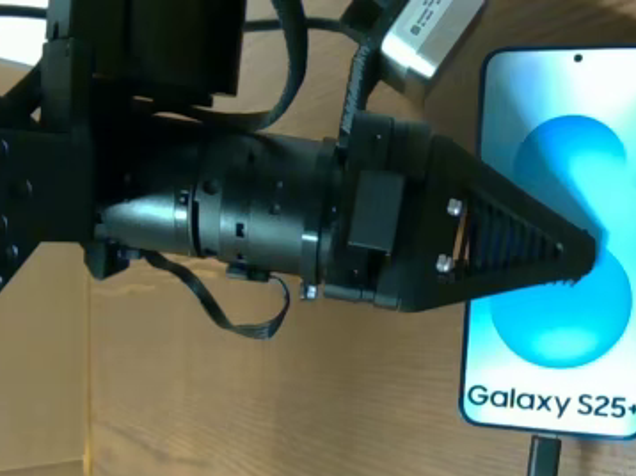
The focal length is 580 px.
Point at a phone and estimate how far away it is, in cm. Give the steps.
Position in the image: (578, 126)
Endpoints: (558, 432), (584, 48)
Span in the image = √((584 - 558)² + (432 - 48)²) = 385 px
Physical span ≈ 16.4 cm
Depth = focal length · physical span / span in the image = 580 · 16.4 / 385 = 24.7 cm
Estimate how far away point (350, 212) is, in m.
0.195
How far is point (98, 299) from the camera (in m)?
0.864
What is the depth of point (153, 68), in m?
0.207
